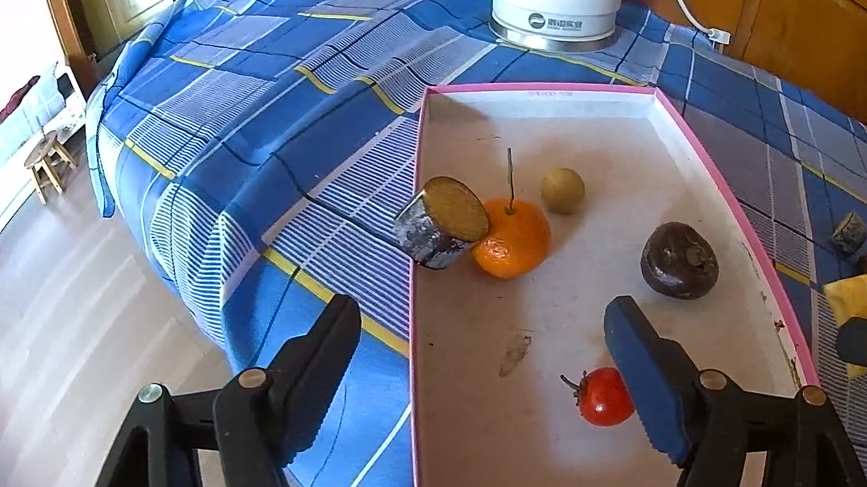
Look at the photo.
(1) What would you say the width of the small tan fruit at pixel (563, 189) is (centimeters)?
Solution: 2.6 centimeters
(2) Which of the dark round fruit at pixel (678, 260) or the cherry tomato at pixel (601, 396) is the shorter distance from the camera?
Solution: the cherry tomato
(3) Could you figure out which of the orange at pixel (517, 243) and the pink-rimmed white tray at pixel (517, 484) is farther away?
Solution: the orange
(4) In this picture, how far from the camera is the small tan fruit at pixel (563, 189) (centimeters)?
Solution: 21.8 centimeters
